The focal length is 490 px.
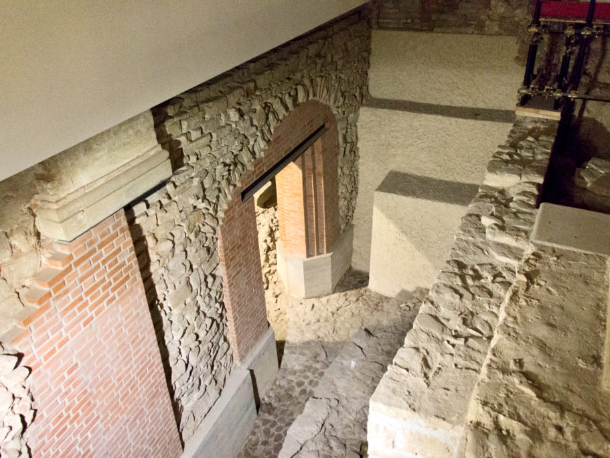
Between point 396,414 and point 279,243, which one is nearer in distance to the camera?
point 396,414

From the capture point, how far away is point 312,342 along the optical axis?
658 centimetres

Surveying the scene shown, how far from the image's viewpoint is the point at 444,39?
6.26 metres

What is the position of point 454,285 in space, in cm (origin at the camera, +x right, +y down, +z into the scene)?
(92, 35, 298)

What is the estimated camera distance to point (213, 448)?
4773 millimetres

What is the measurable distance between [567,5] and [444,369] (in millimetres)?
4244

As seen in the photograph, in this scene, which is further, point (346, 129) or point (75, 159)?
point (346, 129)

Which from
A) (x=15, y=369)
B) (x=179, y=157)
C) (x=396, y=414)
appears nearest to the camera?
(x=396, y=414)

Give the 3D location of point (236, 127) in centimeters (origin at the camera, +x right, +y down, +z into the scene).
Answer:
(-60, -89, 432)

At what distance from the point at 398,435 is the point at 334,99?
4.61 m

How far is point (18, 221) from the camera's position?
2.68 meters

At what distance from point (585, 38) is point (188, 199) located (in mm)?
4068

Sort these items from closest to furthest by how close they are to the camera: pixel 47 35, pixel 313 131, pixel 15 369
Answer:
1. pixel 47 35
2. pixel 15 369
3. pixel 313 131

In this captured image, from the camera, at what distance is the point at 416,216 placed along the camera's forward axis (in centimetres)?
622

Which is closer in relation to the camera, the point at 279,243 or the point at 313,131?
the point at 313,131

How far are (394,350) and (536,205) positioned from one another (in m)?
2.40

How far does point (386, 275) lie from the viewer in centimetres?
687

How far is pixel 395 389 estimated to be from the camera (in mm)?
2377

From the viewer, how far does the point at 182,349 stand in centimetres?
423

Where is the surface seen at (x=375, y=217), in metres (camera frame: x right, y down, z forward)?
(0.94, -0.15, 6.48)

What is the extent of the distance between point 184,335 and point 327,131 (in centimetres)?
329

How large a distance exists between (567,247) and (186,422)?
11.5ft

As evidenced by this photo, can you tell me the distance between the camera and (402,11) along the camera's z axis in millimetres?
6354
